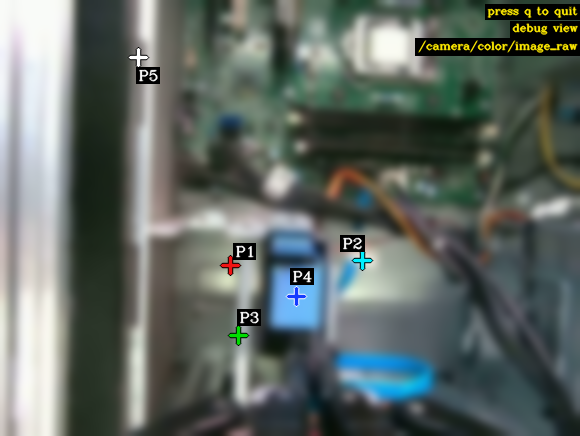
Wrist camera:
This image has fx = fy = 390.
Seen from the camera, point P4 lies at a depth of 0.161 metres.
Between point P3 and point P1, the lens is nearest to point P3.
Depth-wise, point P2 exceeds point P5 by 0.125 metres.
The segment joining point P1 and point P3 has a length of 0.153 metres.
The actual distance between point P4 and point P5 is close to 0.111 metres.
